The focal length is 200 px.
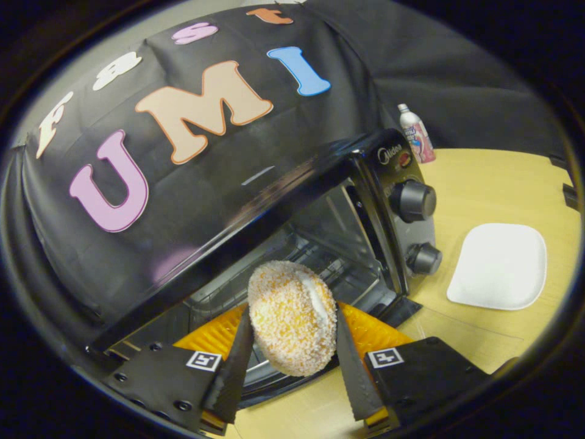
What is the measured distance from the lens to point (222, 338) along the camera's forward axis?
0.082 meters

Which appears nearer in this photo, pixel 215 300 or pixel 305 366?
pixel 305 366

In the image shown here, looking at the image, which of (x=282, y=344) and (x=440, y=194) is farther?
(x=440, y=194)

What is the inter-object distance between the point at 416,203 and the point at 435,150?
528mm

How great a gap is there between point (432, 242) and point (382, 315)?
0.098 m

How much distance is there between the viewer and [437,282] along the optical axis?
0.181 meters

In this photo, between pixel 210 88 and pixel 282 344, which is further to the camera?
pixel 210 88

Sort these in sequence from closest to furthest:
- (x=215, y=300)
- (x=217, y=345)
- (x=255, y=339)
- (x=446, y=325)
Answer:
(x=217, y=345), (x=255, y=339), (x=446, y=325), (x=215, y=300)

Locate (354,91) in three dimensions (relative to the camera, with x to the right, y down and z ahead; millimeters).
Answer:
(259, -622, 640)

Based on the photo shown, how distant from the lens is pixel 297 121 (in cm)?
59.0

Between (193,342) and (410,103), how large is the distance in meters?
1.021

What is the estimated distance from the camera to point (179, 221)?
0.524 meters

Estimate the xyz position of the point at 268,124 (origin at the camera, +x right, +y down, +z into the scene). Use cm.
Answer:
(-7.5, -34.0, 55.5)

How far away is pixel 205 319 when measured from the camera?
0.780ft

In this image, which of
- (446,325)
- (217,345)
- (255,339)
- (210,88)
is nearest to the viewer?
(217,345)

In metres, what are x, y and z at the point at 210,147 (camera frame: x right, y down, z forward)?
(-0.235, -0.238, 0.507)

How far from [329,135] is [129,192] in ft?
2.283

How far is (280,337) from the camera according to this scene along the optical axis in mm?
94

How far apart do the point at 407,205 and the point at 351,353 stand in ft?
0.360

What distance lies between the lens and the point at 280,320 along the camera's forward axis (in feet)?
0.328

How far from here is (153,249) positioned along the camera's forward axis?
507 mm

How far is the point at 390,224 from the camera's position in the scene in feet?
0.413
